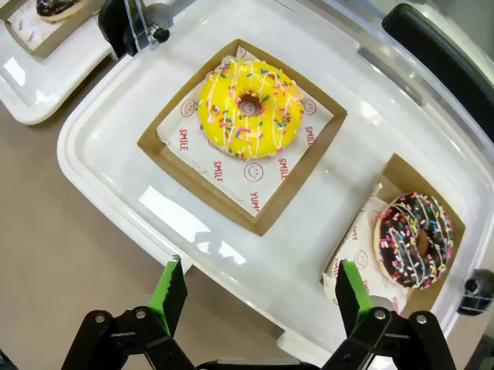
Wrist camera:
The physical width of the yellow donut at (256, 131) comes out to 91 mm.
The yellow donut at (256, 131) lies at a distance from the chocolate donut at (414, 212) of about 163 mm.
